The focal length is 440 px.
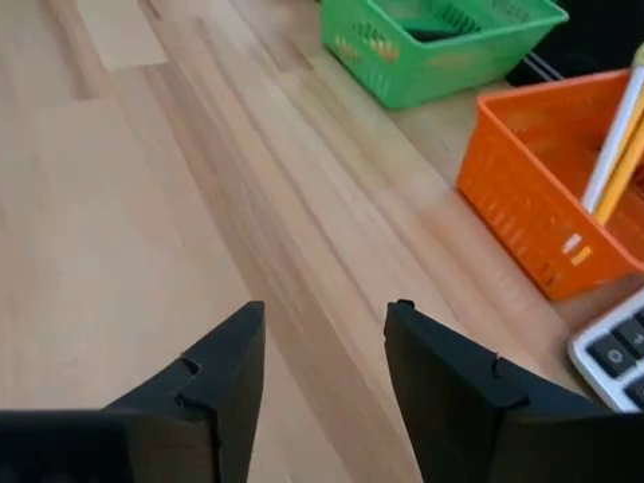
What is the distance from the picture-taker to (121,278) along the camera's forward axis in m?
0.188

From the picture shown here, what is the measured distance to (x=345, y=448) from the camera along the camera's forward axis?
0.171 meters

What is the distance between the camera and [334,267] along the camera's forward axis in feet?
0.719

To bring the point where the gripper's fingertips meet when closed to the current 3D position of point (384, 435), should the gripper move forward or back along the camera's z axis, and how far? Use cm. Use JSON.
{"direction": "forward", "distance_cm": 6.8}

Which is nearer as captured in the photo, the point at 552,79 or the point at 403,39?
the point at 403,39

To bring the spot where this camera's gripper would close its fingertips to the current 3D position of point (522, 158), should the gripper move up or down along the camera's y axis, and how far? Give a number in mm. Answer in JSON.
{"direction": "up", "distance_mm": 58}

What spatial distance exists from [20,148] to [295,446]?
20.0 cm

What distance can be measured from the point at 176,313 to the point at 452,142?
0.700 ft

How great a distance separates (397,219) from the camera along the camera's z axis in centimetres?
24.8

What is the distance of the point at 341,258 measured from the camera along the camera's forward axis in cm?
22.3

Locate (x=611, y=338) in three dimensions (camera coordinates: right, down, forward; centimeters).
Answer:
(13.5, 4.6, 21.3)

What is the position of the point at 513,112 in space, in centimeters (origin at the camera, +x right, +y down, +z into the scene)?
(10.6, -7.2, 25.0)

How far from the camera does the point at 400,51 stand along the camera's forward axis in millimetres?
264

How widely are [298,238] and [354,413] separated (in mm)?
89

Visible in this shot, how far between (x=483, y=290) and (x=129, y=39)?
275 mm

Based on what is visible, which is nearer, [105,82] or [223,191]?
[223,191]

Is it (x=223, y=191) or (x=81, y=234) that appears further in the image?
(x=223, y=191)

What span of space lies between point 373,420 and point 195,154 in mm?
165

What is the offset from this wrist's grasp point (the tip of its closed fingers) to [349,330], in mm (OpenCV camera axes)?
(10, 22, 91)

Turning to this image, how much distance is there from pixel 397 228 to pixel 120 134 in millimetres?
163

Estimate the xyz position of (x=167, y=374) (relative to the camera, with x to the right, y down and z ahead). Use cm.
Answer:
(-2.4, 2.1, 6.6)

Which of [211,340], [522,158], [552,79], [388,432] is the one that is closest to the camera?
[211,340]

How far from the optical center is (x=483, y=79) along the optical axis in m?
0.337

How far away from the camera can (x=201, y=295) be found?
0.633ft

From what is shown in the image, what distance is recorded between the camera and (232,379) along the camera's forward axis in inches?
2.61

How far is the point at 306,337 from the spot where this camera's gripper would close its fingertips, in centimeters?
8.8

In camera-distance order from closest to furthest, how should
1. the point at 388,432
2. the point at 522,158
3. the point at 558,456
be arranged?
1. the point at 558,456
2. the point at 388,432
3. the point at 522,158
